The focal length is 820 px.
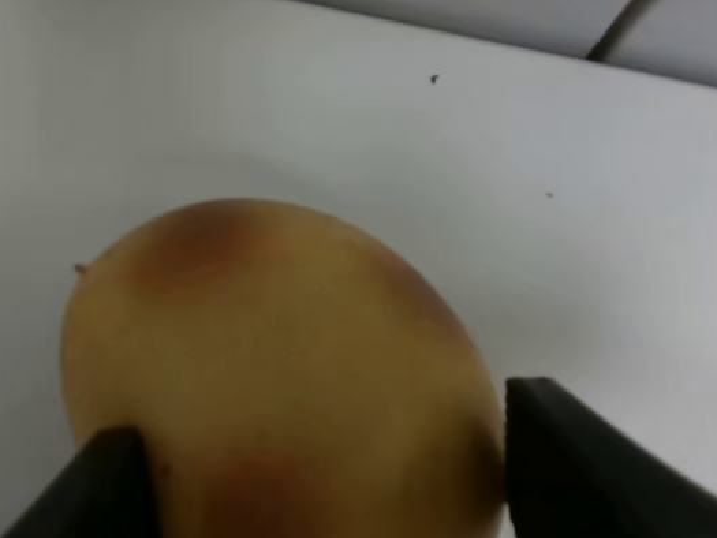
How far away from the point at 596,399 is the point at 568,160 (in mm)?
53

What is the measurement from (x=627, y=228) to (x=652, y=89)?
0.036 metres

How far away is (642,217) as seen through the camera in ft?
0.613

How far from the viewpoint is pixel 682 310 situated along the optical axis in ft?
0.598

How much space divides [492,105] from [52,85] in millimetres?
95

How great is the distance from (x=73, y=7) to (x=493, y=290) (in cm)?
10.7

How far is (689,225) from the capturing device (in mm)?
188

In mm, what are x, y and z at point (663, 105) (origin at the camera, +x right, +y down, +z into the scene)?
(71, -38, 196)

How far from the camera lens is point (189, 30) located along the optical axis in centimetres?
17.8

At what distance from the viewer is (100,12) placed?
0.574 ft

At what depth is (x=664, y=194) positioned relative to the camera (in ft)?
0.621

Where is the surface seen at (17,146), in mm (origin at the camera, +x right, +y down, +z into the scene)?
(-68, -24, 164)

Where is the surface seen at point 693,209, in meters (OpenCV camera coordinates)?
(0.075, -0.013, 0.190)

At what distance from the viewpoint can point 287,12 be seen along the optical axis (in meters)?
0.184

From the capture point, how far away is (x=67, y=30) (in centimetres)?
17.3

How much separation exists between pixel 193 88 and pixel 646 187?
0.103 meters

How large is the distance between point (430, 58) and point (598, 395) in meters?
0.083

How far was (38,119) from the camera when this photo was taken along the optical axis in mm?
166
